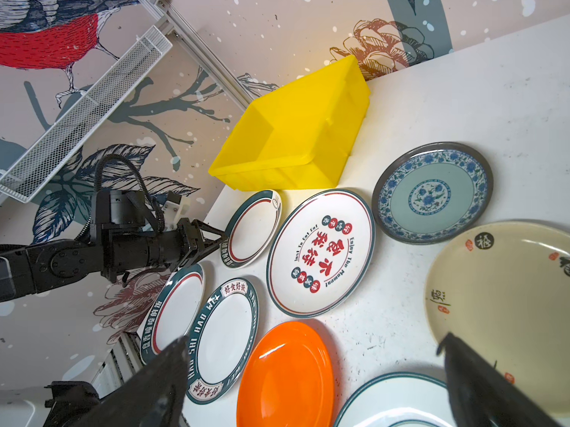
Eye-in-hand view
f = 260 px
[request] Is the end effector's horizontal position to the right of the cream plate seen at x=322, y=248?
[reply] No.
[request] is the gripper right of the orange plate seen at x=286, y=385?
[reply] Yes.
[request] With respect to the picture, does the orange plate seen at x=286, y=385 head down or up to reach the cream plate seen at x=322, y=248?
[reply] Up.
